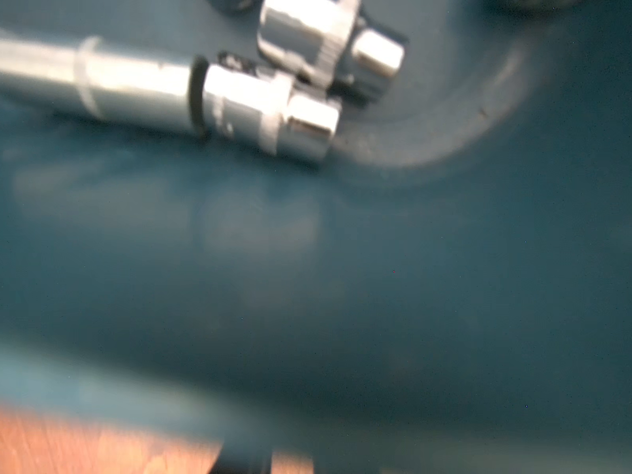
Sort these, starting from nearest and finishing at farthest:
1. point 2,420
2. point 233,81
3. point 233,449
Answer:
point 233,449, point 233,81, point 2,420

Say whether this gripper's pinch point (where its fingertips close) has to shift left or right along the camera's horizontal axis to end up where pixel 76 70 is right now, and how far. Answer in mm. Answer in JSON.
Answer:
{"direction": "left", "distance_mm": 46}

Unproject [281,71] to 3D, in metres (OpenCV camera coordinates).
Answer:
(-0.008, -0.034, 0.058)

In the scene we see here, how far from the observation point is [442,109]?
0.069m

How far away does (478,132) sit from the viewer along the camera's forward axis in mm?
68

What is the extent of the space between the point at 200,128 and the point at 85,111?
27mm

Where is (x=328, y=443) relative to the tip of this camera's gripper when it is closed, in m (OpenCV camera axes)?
(0.008, -0.025, -0.061)

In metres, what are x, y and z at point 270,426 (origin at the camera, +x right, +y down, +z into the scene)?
(-0.006, 0.024, 0.036)

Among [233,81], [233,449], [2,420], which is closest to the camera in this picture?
[233,449]

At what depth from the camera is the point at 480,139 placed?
68mm

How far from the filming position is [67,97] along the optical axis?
0.056m

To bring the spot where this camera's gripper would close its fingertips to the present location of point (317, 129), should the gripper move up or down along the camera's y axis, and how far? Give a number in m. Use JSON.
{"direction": "up", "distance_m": 0.072}

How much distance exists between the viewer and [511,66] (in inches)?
2.61

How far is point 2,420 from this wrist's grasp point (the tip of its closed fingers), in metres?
0.135

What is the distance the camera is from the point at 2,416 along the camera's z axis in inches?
4.19

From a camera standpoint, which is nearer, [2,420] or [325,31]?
[325,31]

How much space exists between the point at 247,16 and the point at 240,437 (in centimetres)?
8.0

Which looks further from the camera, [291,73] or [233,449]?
[291,73]

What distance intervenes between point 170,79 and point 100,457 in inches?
6.03

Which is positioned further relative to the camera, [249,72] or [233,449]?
[249,72]

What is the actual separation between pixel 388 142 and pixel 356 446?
61 mm

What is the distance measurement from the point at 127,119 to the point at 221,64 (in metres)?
0.026

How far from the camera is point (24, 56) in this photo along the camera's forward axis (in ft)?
0.173

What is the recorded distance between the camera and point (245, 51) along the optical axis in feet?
0.209

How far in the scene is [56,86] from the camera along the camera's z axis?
0.180ft

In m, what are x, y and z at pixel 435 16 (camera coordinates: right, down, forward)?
(0.028, -0.048, 0.064)
